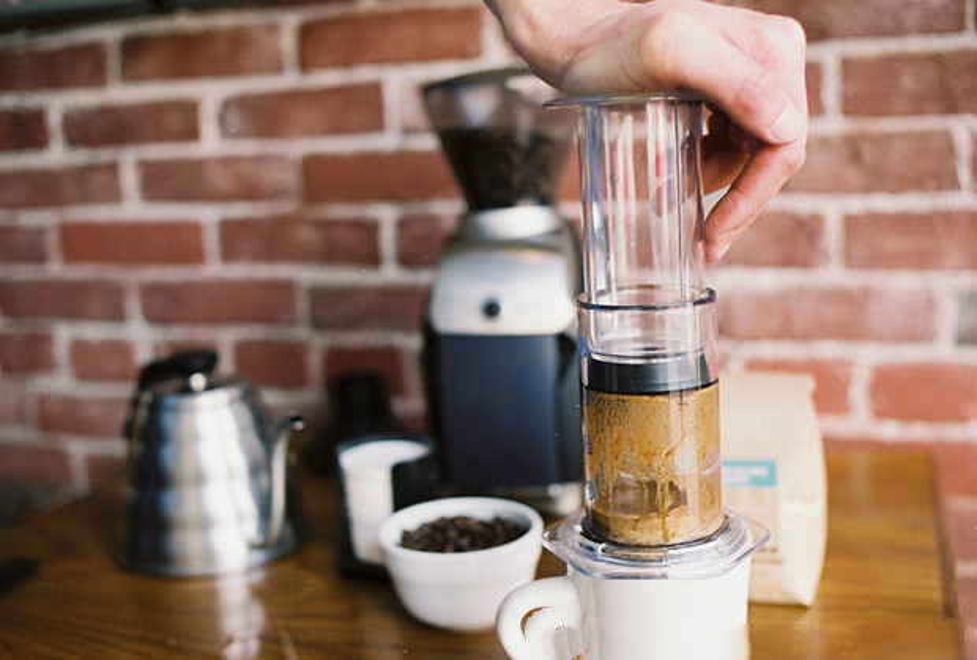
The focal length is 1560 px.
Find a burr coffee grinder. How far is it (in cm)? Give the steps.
Pixel: (505, 296)
Edge pixels: (498, 70), (514, 498)
Span in pixels = sqrt((514 - 498)**2 + (498 - 70)**2) = 428 px
Actual span ~ 33.6 cm
Distance from the camera = focal length * actual span / span in pixels = 1560 * 33.6 / 428 = 122.5 cm
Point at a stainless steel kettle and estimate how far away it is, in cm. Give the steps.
Pixel: (204, 473)
Edge pixels: (186, 352), (219, 572)
Span in pixels = sqrt((219 - 186)**2 + (572 - 352)**2) = 222 px
Actual span ~ 17.0 cm
Distance from the camera = focal length * actual span / span in pixels = 1560 * 17.0 / 222 = 119.5 cm
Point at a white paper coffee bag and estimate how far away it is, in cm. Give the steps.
Pixel: (777, 478)
Edge pixels: (761, 372), (794, 604)
Span in pixels = sqrt((794 - 761)**2 + (604 - 372)**2) = 234 px
Actual span ~ 16.0 cm
Distance from the camera = focal length * actual span / span in pixels = 1560 * 16.0 / 234 = 106.7 cm
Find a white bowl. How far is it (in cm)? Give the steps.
Pixel: (460, 572)
Edge pixels: (391, 578), (541, 545)
Span in pixels = sqrt((541 - 391)**2 + (578 - 545)**2) = 154 px
Actual span ~ 10.3 cm
Distance from the camera = focal length * actual span / span in pixels = 1560 * 10.3 / 154 = 104.3 cm
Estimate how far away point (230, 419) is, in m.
1.203
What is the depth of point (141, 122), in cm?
155.6
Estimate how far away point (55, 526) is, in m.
1.306
